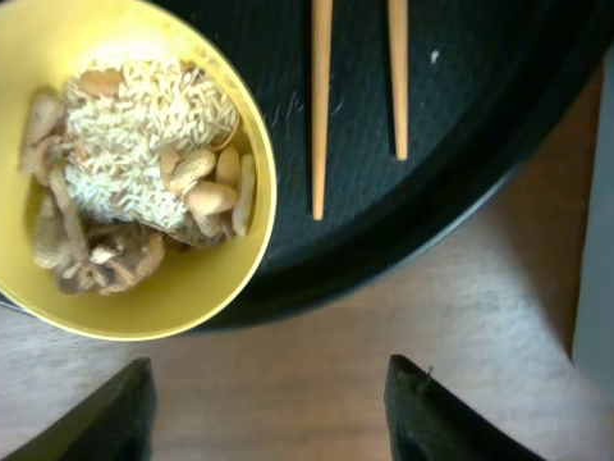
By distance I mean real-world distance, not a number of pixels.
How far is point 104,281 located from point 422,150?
5.52 inches

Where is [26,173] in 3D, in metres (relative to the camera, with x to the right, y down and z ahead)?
(-0.118, -0.024, 0.165)

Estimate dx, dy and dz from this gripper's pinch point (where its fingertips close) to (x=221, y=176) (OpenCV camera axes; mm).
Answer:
(-25, -55, 66)

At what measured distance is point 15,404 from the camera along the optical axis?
23.3 centimetres

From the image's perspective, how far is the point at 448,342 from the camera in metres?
0.22

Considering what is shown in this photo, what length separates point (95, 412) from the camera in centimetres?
6.5

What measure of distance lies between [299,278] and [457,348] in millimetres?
93

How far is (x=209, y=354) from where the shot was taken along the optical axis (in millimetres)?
221

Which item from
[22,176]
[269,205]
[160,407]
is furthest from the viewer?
[160,407]

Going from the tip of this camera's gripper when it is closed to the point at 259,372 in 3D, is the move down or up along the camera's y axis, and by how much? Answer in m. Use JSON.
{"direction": "down", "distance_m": 0.043}

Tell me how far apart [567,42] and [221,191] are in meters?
0.14

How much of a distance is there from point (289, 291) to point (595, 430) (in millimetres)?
192

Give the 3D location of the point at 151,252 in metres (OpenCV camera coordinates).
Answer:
(-0.062, 0.009, 0.160)

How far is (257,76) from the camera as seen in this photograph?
16.8 cm

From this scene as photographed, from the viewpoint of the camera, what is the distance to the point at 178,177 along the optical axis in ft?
0.51

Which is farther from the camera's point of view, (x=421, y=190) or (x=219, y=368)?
(x=219, y=368)

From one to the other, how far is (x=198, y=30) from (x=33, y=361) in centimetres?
20.0

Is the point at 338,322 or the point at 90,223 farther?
the point at 338,322

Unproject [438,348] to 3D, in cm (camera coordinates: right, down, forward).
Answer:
(6.7, 6.1, 22.1)

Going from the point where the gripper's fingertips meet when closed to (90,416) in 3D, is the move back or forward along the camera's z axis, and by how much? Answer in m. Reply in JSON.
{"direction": "back", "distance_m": 0.031}

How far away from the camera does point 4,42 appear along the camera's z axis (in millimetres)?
128

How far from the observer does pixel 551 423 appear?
239 mm

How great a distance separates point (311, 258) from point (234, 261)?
48 millimetres

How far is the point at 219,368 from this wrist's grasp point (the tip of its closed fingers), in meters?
0.14

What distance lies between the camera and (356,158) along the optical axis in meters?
0.18

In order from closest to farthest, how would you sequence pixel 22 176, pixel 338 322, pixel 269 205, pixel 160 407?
pixel 269 205 < pixel 22 176 < pixel 338 322 < pixel 160 407

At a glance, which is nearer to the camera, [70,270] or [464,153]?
[70,270]
